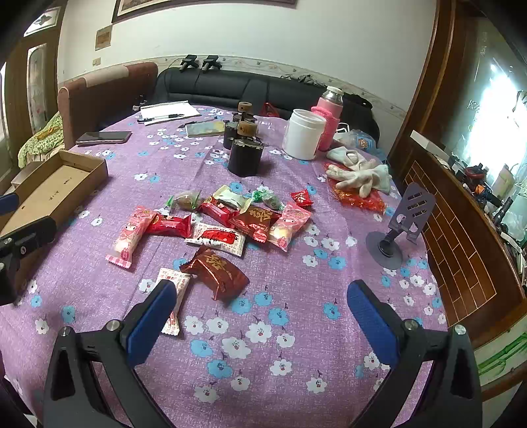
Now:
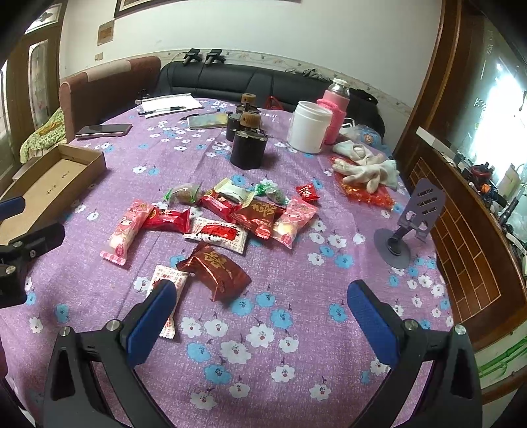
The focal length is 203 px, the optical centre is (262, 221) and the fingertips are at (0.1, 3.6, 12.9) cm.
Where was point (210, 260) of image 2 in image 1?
[211, 263]
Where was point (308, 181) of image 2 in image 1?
[302, 187]
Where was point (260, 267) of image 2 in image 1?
[258, 269]
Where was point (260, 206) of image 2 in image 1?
[256, 212]
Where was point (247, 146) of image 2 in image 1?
[244, 154]
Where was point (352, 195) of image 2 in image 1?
[345, 200]
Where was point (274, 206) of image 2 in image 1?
[270, 212]
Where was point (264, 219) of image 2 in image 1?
[261, 224]
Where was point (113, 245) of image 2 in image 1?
[118, 249]
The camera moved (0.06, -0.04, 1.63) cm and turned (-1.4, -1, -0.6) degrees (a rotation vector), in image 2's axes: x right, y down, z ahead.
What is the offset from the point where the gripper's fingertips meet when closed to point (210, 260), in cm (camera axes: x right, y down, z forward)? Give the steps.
In image 1: (211, 263)
Lens distortion: small
Without the rotation = (211, 263) rotated by (1.4, 1, 0.6) degrees = (215, 257)
Disparity in x = 215 - 210 = 5 px, too small to triangulate
Depth by eye ≈ 18.5 cm
Right of the camera ≈ -4.9 cm
Down from the camera ≈ 3.7 cm
From the fingertips = (right, down, depth) - fingertips = (-4.9, 3.7, 18.5) - (0.1, 3.6, 12.9) = (-5.0, 0.1, 5.6) cm
Between the fingers? no
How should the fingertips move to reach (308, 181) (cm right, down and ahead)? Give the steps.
In image 1: (302, 187)
Lens distortion: small
Without the rotation = (302, 187) rotated by (1.4, 1, 0.6) degrees = (306, 182)
Disparity in x = 306 - 308 = -2 px, too small to triangulate
Depth by eye ≈ 33.4 cm
Right of the camera ≈ 7.8 cm
Down from the camera ≈ -6.8 cm
From the fingertips = (right, down, depth) - fingertips = (7.8, -6.8, 33.4) - (0.1, 3.6, 12.9) = (7.7, -10.4, 20.5) cm
Between the fingers? no
